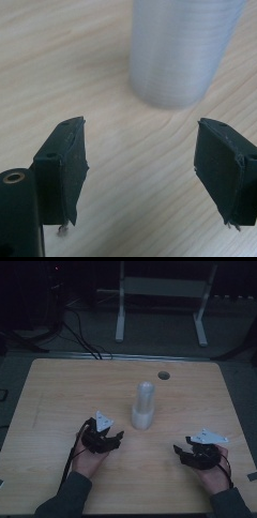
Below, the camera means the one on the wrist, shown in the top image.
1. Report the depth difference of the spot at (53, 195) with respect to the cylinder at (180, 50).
-67 mm, approximately.
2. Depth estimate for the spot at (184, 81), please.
Somewhere near 162 mm.
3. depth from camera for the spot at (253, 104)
Its depth is about 201 mm.
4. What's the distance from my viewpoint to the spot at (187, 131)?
Close to 182 mm.
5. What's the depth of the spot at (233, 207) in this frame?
79 mm.
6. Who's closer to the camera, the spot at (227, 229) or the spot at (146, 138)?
It looks like the spot at (227, 229) is nearer.
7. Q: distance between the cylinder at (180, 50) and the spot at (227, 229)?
111 mm
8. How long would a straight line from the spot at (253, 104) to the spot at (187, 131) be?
Straight line: 67 mm.
